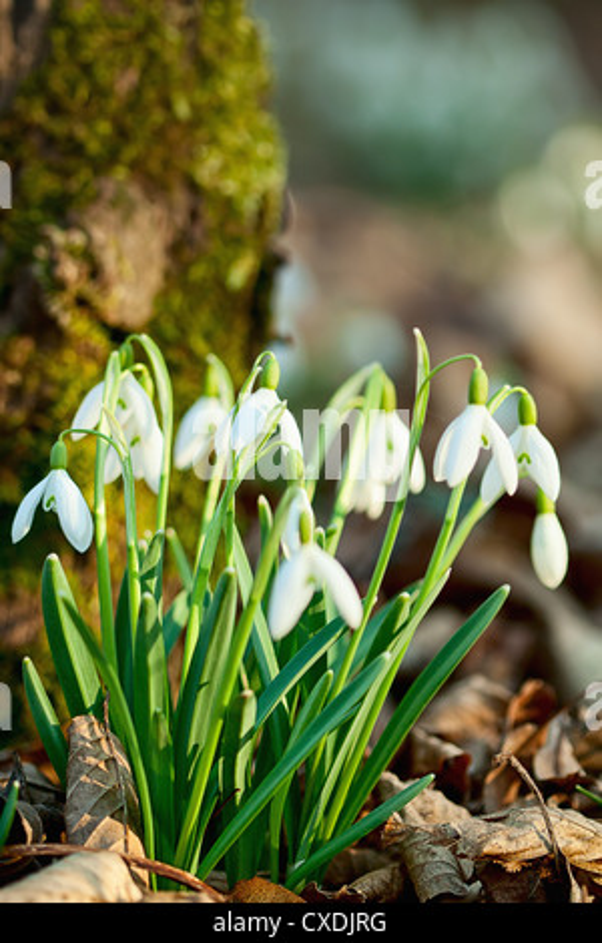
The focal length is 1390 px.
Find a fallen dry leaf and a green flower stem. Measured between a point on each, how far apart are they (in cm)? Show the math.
Fallen dry leaf: at (99, 791), depth ≈ 37.1 cm
Green flower stem: at (229, 679), depth ≈ 35.8 cm
Offset across the image ≈ 4.8 cm
Depth offset = 37.1 - 35.8 = 1.3 cm
Distance = sqrt(offset across the image^2 + depth offset^2) = sqrt(4.8^2 + 1.3^2) = 5.0 cm
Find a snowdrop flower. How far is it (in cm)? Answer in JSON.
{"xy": [308, 582], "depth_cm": 33.1}
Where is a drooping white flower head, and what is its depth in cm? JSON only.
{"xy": [474, 440], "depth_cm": 36.4}
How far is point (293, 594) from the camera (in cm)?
32.5
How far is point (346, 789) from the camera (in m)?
0.386
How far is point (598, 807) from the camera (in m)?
0.445
